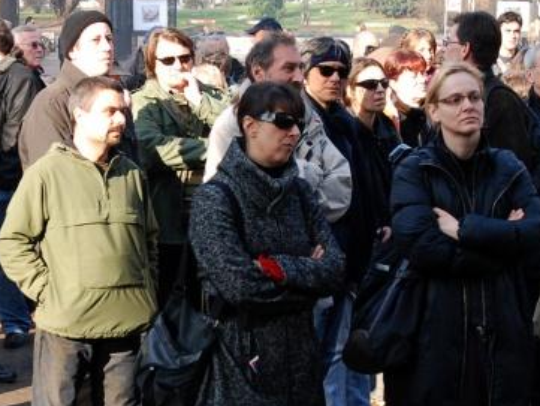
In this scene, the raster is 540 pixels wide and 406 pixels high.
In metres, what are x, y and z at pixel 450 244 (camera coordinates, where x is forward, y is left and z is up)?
(5.66, -0.63, -0.15)

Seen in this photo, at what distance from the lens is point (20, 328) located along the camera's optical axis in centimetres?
1065

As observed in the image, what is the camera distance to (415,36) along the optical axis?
1232 cm

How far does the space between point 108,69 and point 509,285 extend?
2.82 meters

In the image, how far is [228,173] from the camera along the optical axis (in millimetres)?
5674

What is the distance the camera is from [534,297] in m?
8.74

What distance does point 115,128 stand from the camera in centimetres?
644

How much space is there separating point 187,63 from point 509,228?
276 cm

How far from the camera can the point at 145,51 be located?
8.13m

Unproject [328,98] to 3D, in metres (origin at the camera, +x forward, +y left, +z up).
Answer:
(7.54, -0.27, 0.48)

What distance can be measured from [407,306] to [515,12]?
9.70 m

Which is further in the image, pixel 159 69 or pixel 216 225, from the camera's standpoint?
pixel 159 69

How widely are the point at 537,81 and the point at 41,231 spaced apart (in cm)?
321

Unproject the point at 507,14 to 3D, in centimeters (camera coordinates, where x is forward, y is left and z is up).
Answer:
(1475, -214, 170)

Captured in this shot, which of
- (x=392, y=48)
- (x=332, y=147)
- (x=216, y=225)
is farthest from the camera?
(x=392, y=48)

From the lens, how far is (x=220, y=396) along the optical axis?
5.58 metres

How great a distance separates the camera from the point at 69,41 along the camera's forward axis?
7.85 meters

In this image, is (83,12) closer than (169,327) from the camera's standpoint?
No

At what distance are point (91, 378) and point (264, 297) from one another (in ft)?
4.51

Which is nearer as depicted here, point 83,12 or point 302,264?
point 302,264

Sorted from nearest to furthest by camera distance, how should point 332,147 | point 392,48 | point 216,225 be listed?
point 216,225 < point 332,147 < point 392,48

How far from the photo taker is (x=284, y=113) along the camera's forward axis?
222 inches

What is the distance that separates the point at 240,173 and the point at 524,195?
104 cm
